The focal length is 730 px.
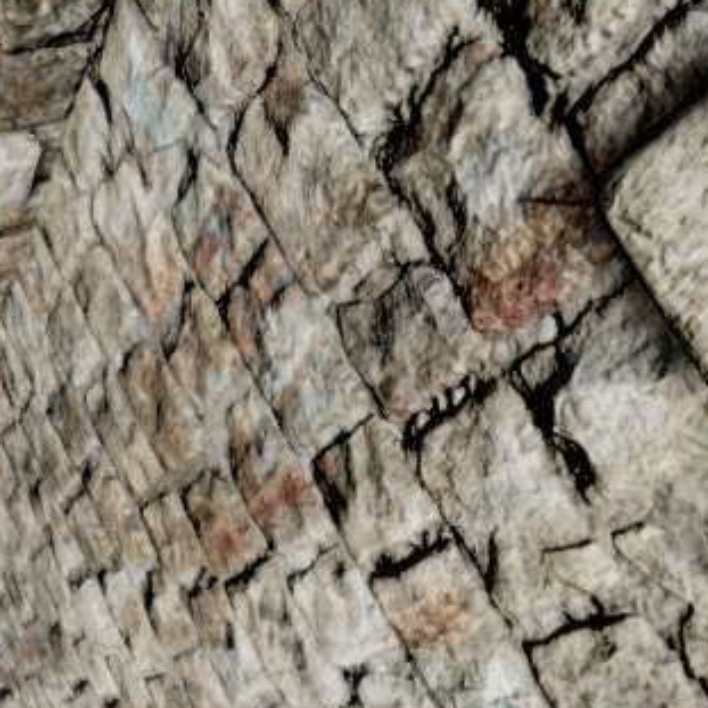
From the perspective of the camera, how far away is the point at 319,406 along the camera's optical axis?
2.20 metres

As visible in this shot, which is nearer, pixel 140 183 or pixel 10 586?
pixel 140 183

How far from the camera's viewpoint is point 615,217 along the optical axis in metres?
1.39

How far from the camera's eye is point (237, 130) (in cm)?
209

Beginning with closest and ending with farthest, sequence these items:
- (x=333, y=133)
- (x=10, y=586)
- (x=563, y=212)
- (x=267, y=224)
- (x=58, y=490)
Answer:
1. (x=563, y=212)
2. (x=333, y=133)
3. (x=267, y=224)
4. (x=58, y=490)
5. (x=10, y=586)

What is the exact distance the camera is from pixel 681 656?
1.64 m

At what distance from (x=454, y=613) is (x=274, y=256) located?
113 cm

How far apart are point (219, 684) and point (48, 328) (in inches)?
71.3

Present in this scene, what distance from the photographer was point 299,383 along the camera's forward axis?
223 cm

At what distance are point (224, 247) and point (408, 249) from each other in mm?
711

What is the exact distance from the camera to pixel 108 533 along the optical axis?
3481mm

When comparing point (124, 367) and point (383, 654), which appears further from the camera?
point (124, 367)

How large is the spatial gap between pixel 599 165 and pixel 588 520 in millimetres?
756

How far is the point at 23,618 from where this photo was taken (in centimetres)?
480

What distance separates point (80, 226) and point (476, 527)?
76.6 inches

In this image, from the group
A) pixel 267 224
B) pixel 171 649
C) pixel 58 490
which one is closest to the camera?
pixel 267 224

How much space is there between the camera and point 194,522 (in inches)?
114

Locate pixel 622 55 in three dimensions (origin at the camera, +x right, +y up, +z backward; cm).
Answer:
(45, 52, -138)

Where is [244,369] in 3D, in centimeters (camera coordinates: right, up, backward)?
(-38, -5, -239)

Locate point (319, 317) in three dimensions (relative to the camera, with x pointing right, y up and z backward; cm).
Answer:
(-11, 10, -209)

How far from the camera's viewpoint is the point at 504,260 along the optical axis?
1.66 meters

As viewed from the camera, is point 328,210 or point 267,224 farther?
point 267,224

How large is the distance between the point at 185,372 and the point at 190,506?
2.01ft
